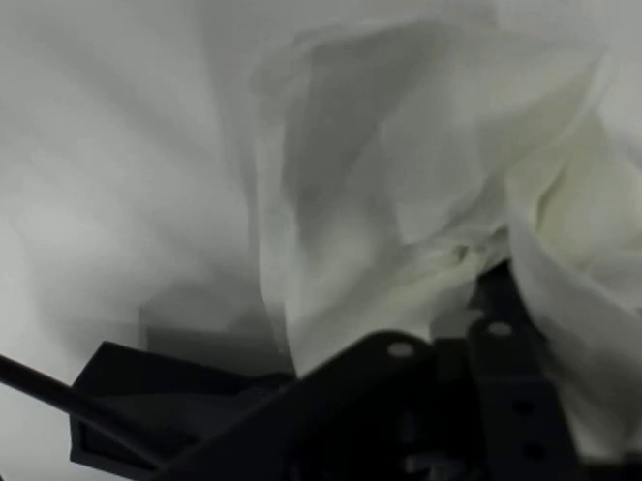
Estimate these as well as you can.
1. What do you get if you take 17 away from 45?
Taking 17 away from 45 leaves 28.
2. Find which of the spot at pixel 41,296 and the spot at pixel 504,220 lies farther from the camera.
spot at pixel 41,296
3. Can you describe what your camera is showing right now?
Black gripper parts are at the bottom of the view, touching a crumpled, whitish tissue-like sheet in front of a plain pale surface.
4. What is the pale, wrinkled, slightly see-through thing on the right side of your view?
It looks like a crumpled tissue or a similar thin sheet.
5. How far does the spot at pixel 438,293 lie from the point of view of this shot? Measure in cm. Just the number.
17.3
6. nearer the camera? the spot at pixel 185,341 or the spot at pixel 488,274
spot at pixel 488,274
7. Is the tissue near 426,142 at less than 29 cm from the camera? Reply YES or NO.
YES
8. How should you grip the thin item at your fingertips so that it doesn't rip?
Gently, with light pressure
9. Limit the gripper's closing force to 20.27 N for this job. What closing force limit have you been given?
20.27 N
